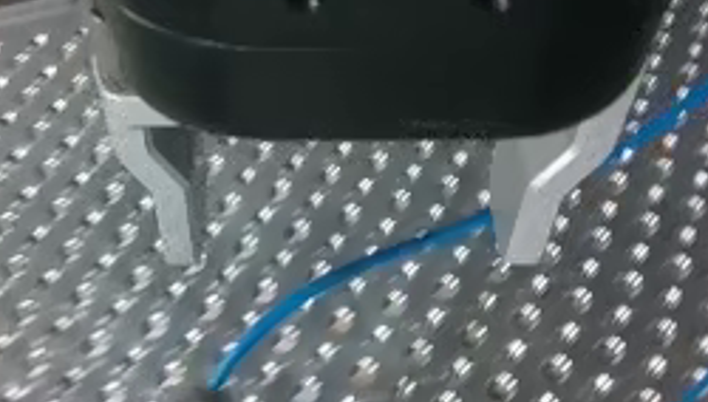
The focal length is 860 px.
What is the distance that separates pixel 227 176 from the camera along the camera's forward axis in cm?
32.6

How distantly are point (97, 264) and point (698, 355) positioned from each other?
0.207m

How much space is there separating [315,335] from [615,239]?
11.6cm

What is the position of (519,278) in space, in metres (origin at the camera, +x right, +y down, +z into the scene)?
(0.058, 0.027, 0.308)

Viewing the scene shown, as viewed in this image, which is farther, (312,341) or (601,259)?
(601,259)

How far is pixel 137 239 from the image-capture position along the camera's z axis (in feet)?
1.009

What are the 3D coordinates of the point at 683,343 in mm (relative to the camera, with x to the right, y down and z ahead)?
(110, 48, 298)

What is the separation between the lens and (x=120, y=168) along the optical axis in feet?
1.067

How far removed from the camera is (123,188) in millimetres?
320

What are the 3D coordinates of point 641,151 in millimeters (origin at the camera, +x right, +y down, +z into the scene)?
(111, -19, 345)

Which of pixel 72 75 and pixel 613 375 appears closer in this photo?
pixel 613 375

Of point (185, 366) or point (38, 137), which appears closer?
point (185, 366)

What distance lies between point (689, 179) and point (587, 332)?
82mm

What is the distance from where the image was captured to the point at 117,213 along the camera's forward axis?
31.3 centimetres

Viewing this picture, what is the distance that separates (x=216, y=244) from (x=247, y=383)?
55 mm

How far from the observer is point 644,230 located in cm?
32.4

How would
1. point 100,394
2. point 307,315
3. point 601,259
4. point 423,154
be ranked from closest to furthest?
1. point 100,394
2. point 307,315
3. point 601,259
4. point 423,154

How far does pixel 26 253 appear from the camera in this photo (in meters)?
0.301

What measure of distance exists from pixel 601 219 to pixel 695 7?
130mm

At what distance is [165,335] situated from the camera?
286mm

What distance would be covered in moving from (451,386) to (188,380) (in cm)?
8.6

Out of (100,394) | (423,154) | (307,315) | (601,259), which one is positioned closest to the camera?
(100,394)

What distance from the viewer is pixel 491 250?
31.4 cm
